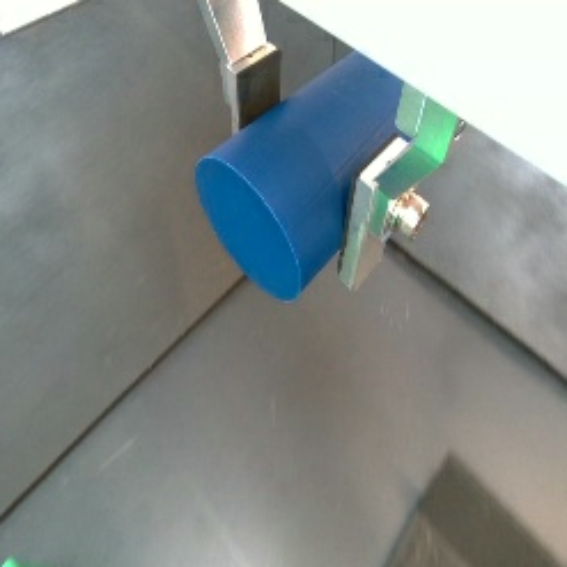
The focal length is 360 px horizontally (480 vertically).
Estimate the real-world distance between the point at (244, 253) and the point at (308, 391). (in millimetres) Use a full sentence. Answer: The vector from the point at (244, 253) to the point at (308, 391) has a length of 179 mm.
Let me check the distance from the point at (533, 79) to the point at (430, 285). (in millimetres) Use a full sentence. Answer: Going straight from the point at (533, 79) to the point at (430, 285) covers 305 mm.
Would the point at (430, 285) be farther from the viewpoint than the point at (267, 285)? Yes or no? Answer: yes
